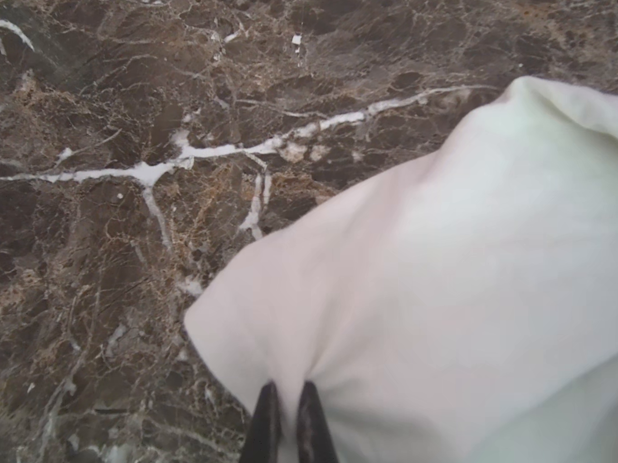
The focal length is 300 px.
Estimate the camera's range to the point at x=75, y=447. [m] 0.139 metres.
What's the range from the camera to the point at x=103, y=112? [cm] 18.0 centimetres.
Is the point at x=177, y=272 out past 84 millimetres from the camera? Yep.
